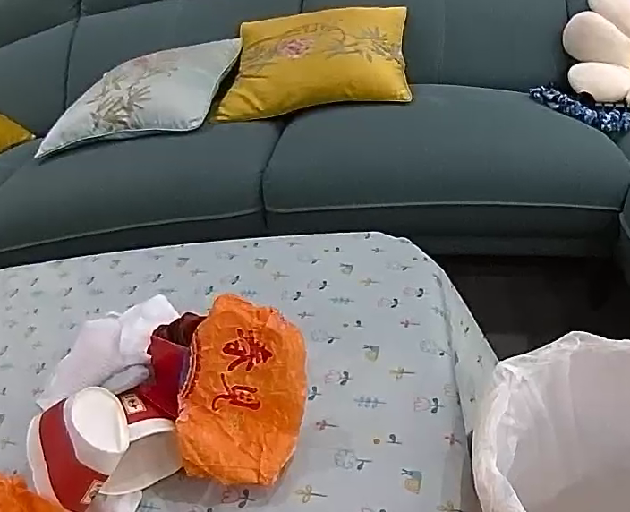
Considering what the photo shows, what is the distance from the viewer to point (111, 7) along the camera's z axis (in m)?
1.52

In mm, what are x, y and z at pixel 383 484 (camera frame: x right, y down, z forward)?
(43, 152, 348)

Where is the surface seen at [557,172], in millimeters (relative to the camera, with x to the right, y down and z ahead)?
(435, -172, 961)

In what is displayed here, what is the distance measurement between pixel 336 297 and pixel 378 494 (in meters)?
0.23

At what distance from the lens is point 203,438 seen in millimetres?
357

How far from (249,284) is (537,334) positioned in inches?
30.33

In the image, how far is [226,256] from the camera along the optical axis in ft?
2.08

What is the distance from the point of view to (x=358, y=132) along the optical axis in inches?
41.61

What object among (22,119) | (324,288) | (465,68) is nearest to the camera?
(324,288)

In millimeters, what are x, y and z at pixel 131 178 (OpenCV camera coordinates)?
(-366, -167, 1065)

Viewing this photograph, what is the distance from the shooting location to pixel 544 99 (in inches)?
46.68

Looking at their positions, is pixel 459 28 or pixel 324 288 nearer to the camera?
pixel 324 288

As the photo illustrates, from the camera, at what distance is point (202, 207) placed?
1.04m

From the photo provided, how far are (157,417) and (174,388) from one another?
0.03 metres

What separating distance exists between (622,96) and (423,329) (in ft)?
3.64

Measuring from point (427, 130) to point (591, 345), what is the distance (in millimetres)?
709

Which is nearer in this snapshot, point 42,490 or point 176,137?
point 42,490

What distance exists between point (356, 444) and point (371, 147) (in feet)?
2.38

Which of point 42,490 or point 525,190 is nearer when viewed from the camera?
point 42,490

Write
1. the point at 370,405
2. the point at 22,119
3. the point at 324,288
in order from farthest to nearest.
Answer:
the point at 22,119 → the point at 324,288 → the point at 370,405

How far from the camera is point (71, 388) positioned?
406mm

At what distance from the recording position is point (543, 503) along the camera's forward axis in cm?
46.4

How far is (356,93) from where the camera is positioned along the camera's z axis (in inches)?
45.34
